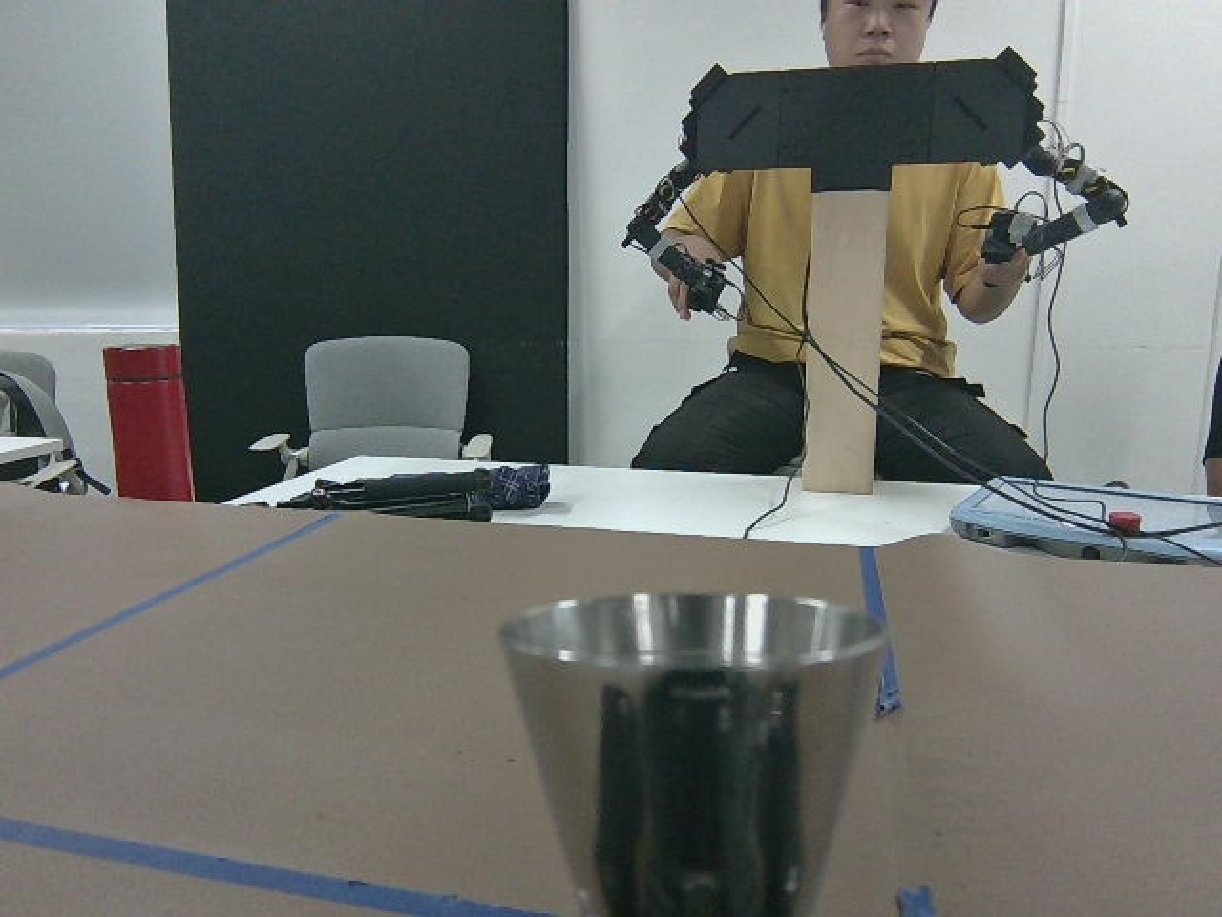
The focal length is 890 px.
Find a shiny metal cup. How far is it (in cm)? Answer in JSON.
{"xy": [634, 740], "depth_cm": 19.6}
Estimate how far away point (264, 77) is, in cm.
240.9
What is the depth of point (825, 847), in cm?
22.4
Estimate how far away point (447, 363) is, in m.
2.398
